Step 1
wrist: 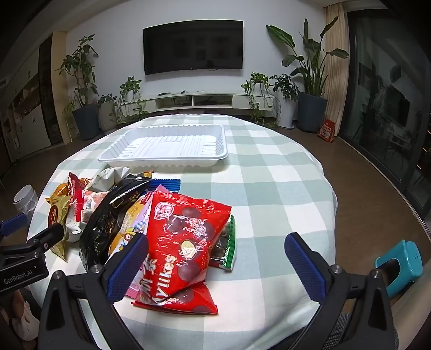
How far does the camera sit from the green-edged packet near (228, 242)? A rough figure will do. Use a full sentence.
Looking through the camera, the green-edged packet near (228, 242) is about 0.16 m away.
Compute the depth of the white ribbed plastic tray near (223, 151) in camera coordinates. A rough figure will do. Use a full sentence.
The camera sees the white ribbed plastic tray near (223, 151) at a depth of 0.29 m.
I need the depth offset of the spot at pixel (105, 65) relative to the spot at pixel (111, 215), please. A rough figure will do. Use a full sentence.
With the spot at pixel (111, 215) set to zero depth, the spot at pixel (105, 65) sits at 1.37 m.
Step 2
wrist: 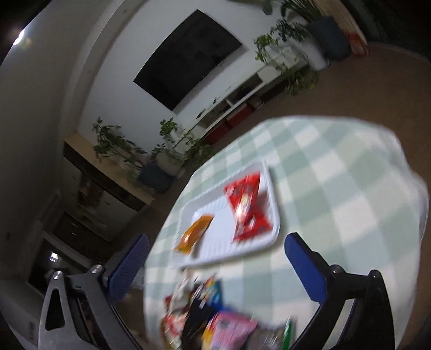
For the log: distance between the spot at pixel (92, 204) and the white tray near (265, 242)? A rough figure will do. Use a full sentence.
The straight-line distance between the spot at pixel (92, 204) and the white tray near (265, 242) is 4.47 m.
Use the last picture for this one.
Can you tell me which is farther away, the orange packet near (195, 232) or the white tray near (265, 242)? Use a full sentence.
Checking the orange packet near (195, 232) against the white tray near (265, 242), the farther from the camera turns out to be the orange packet.
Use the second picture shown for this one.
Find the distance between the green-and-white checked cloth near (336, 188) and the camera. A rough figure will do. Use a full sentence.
The camera is separated from the green-and-white checked cloth near (336, 188) by 0.19 m.
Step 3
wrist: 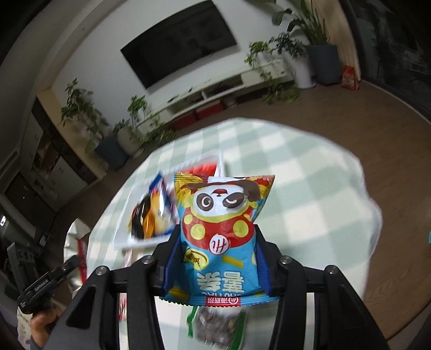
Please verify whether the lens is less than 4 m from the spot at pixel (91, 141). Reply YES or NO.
YES
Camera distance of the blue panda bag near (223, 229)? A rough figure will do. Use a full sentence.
The blue panda bag near (223, 229) appears at a camera distance of 0.09 m.
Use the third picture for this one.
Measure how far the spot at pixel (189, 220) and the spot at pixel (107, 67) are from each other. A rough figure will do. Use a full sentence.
As the crow flies, the spot at pixel (189, 220) to the spot at pixel (107, 67) is 2.67 m.
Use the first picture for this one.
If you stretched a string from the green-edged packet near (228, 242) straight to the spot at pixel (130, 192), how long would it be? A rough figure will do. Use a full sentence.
As the crow flies, the green-edged packet near (228, 242) to the spot at pixel (130, 192) is 0.12 m.
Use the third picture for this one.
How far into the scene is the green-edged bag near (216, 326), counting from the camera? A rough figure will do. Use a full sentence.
In camera coordinates, the green-edged bag near (216, 326) has a depth of 0.14 m.
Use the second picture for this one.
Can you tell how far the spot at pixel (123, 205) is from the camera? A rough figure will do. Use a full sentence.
The distance from the camera to the spot at pixel (123, 205) is 3.18 m.
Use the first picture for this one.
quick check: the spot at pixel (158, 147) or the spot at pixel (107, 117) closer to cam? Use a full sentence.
Of the spot at pixel (158, 147) and the spot at pixel (107, 117), nearest the camera position is the spot at pixel (158, 147).
